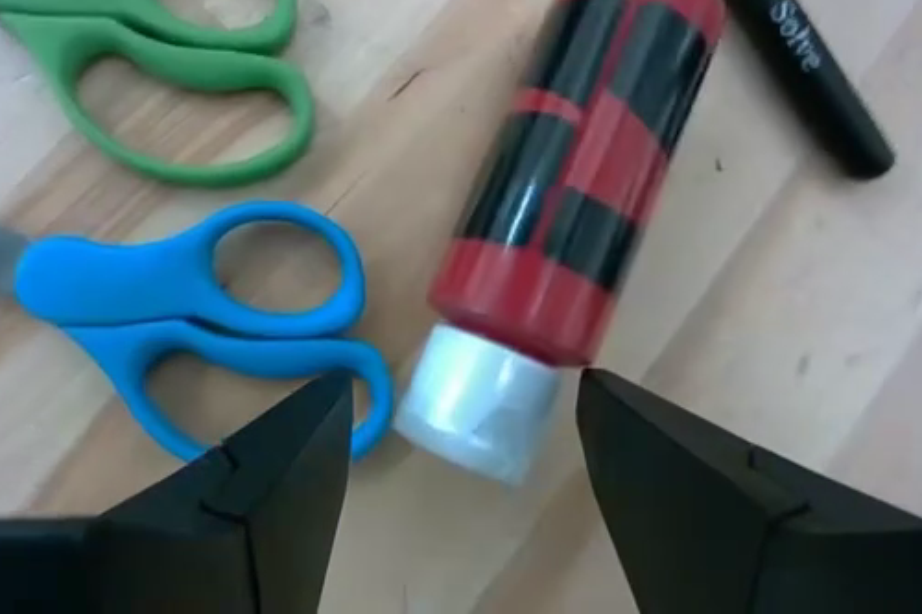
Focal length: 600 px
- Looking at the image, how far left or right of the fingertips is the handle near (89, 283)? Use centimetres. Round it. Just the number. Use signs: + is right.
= -8
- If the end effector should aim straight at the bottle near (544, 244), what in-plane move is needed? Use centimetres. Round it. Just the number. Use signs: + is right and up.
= 1, 3
